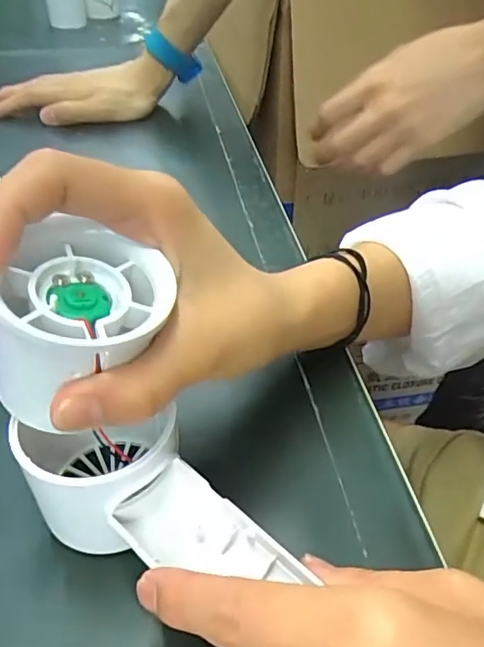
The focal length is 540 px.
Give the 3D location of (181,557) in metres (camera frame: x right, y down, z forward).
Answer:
(-0.021, 0.082, 0.191)

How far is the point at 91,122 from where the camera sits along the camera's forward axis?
513mm

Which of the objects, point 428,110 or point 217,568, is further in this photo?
point 428,110

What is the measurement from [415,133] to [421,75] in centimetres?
3.9

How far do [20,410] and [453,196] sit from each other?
0.912ft

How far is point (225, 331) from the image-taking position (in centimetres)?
18.3

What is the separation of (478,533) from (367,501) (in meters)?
0.20

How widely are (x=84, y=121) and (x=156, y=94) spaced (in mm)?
76

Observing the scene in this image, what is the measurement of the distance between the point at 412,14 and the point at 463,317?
1.325 ft

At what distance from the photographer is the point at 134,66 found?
51.5 centimetres

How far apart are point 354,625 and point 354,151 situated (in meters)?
0.36

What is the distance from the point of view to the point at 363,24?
1.783 ft

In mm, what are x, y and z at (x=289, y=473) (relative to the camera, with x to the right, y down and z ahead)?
(25, 77, 281)

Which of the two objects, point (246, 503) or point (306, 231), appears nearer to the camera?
point (246, 503)

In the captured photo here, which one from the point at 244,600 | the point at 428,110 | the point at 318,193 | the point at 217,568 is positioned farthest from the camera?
the point at 318,193

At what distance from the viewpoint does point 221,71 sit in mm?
619

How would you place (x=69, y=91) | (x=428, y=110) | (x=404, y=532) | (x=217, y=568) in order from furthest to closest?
(x=69, y=91) > (x=428, y=110) > (x=404, y=532) > (x=217, y=568)

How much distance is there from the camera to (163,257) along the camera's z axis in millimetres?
180

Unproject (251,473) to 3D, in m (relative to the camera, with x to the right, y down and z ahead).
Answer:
(0.005, 0.079, 0.286)

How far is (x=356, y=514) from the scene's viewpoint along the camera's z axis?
22.1 centimetres

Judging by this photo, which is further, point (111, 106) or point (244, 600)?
point (111, 106)

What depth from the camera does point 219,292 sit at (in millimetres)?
188

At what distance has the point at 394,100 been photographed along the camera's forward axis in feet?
1.26
